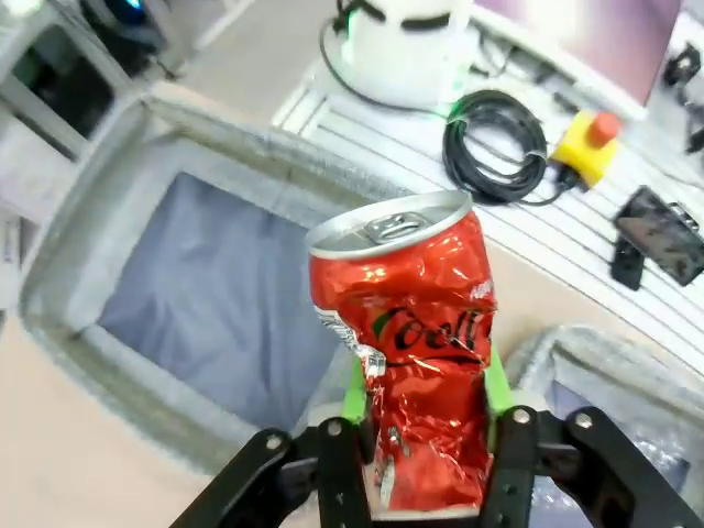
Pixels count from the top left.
distance from point x=505, y=62 to the red can at x=413, y=331 is roughly 530 millimetres
The distance between the lens and the red can at x=413, y=331 is 110 millimetres.
Measured from the camera, point x=563, y=245 is 449 millimetres away.
